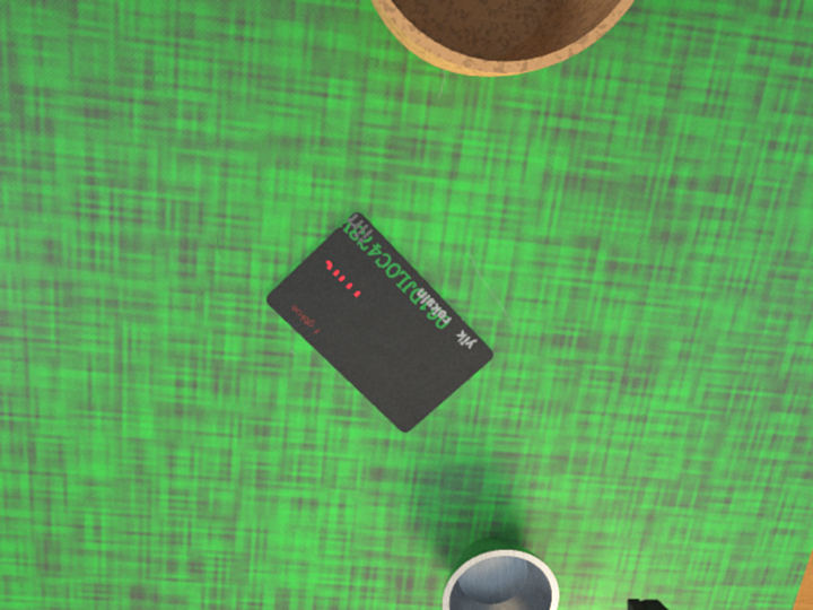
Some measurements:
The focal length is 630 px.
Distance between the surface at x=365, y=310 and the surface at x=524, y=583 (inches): 6
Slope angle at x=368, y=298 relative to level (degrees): 0
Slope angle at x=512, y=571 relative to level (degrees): 0
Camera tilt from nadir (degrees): 16
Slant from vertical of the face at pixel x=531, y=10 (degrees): 90
